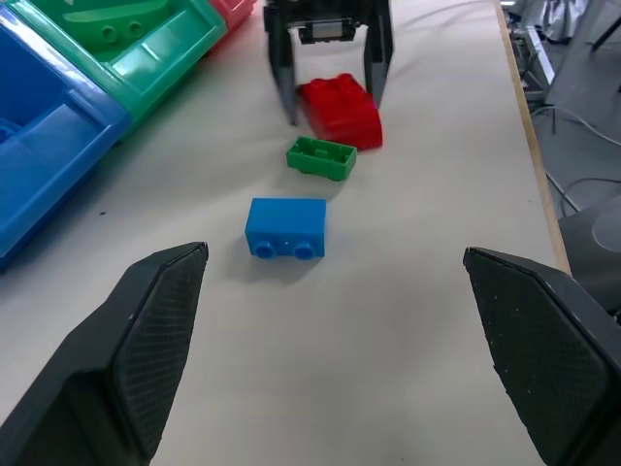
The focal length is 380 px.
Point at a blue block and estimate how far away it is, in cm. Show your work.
Location: (283, 227)
Edge pixels: (245, 228), (324, 229)
Span in pixels = √((324 − 245)² + (229 − 228)²) = 79 px
True span ≈ 3.2 cm
Distance from the camera = focal length × true span / span in pixels = 380 × 3.2 / 79 = 15.4 cm
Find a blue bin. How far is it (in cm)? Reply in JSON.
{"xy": [61, 121], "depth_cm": 16.9}
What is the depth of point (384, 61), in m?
0.21
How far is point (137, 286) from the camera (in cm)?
7.0
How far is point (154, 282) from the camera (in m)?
0.07
